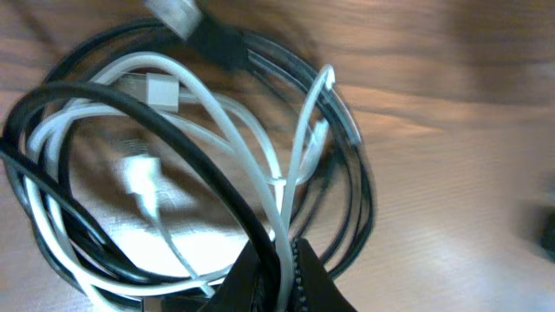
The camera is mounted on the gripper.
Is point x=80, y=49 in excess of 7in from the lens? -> no
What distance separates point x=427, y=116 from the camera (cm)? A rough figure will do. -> 20cm
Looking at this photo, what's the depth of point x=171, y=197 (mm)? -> 143mm
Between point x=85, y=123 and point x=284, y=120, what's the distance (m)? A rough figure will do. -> 0.10m
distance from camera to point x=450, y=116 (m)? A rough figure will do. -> 0.21m
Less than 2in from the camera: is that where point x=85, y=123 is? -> no
